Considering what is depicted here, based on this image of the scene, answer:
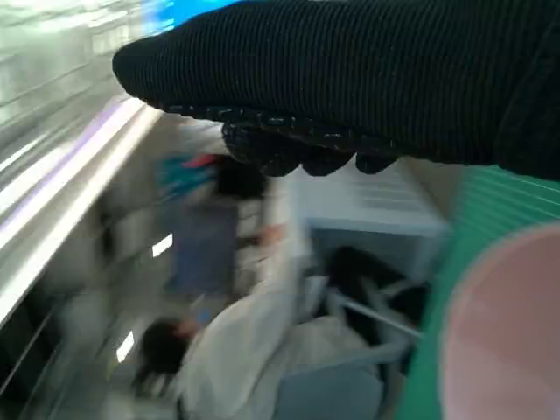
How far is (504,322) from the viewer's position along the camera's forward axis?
0.751 ft

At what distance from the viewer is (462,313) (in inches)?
9.17

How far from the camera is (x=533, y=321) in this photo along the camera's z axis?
22.1 cm

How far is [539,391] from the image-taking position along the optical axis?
0.740ft

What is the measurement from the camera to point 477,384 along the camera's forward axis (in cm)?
23.4

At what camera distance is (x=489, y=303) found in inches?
8.98

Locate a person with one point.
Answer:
[244,349]
